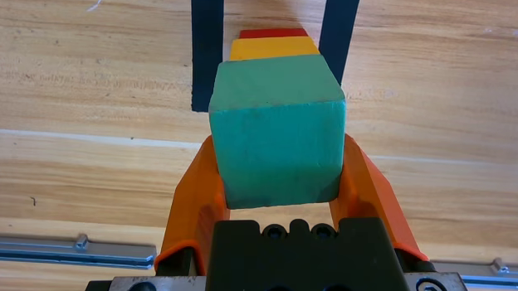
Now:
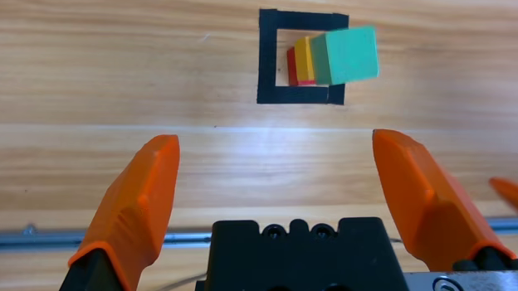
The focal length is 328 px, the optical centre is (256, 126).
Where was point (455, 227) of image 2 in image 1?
on the gripper
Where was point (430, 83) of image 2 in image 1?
[492, 93]
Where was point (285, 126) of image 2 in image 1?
hidden
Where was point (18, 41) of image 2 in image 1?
out of view
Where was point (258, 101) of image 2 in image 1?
[194, 108]
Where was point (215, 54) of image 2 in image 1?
[118, 33]
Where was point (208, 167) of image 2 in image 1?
[131, 184]
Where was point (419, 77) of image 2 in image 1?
[475, 84]
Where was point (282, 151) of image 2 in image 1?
hidden
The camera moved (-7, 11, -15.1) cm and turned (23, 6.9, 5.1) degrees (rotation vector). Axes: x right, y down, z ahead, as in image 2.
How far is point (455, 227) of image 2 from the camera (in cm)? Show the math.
In image 1: it moves with the camera, so can't triangulate
Depth ~ 9.0 cm
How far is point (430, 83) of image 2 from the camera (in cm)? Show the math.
In image 1: (492, 93)
Lens distortion: small
Without the rotation = (492, 93) rotated by (-23, -6.9, -5.1) degrees = (444, 206)
Disparity in y = 206 - 83 = 123 px
Pixels from centre = 206 - 126 = 80 px
Depth = (focal length * move down - pixels from centre * move ahead) / disparity = (328 * 11 - 80 * (-15.1)) / 123 = (3608 - (-1208)) / 123 = 4816 / 123 = 39.2 cm
